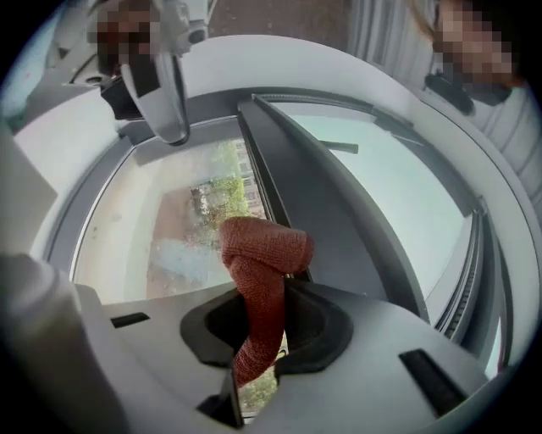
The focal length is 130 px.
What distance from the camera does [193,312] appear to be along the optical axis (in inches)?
1.94

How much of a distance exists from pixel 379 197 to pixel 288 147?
21.7 centimetres

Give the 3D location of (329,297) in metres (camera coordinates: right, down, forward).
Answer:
(0.035, 0.047, 0.061)

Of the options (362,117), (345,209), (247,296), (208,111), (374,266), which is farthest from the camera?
(362,117)

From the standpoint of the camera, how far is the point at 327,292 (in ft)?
0.219

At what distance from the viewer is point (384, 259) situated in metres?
0.091

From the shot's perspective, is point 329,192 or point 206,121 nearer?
point 329,192

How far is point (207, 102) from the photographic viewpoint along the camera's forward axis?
1.401 feet

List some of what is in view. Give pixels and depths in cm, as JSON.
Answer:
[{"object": "cloth", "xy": [262, 251], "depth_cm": 8.0}]

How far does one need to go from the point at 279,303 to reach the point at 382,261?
0.330 ft

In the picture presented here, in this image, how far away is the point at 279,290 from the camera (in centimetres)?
7.8

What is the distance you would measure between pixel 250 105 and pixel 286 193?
440 mm

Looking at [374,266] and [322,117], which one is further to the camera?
[322,117]

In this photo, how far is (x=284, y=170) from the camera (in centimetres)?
17.0

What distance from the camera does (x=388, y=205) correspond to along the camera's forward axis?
0.212 m

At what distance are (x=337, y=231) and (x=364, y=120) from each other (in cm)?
94.6

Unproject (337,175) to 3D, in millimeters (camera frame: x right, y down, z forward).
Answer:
(84, -47, 142)

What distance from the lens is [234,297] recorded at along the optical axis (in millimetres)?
68
